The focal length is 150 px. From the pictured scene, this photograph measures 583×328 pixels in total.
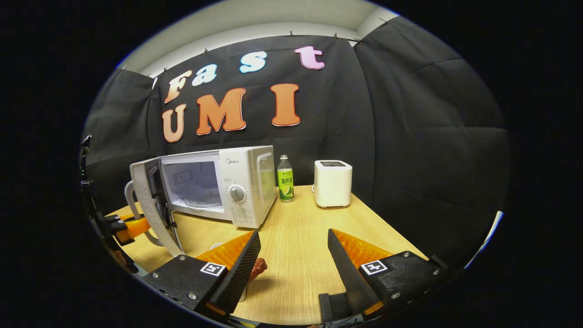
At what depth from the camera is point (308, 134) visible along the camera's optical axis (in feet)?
2.458

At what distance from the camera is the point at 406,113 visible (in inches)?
20.32

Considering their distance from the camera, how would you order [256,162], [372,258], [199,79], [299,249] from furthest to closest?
1. [199,79]
2. [256,162]
3. [299,249]
4. [372,258]

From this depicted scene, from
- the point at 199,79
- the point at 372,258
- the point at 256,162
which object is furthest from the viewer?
the point at 199,79

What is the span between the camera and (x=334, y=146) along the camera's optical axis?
0.756 metres

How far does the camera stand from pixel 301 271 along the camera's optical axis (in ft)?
0.671

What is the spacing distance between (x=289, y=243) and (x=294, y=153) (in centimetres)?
54.9

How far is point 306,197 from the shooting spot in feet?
1.964

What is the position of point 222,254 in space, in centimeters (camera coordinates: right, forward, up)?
(-5.7, 8.8, -8.1)

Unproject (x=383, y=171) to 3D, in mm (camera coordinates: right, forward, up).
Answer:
(513, 693, -27)

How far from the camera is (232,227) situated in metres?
0.369

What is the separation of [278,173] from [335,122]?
1.496 feet

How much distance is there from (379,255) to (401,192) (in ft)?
2.408

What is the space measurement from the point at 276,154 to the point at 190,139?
57.9cm

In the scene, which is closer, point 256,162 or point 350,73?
point 256,162

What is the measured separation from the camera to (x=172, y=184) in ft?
1.355

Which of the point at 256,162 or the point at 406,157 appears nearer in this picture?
the point at 256,162

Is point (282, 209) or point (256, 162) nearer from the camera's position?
point (256, 162)

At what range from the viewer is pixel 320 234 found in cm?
33.0

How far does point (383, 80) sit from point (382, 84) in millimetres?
39

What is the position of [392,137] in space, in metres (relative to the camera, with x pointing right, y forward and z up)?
(0.540, 0.623, 0.181)

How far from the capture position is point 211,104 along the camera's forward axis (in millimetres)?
706

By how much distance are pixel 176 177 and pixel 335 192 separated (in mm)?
602
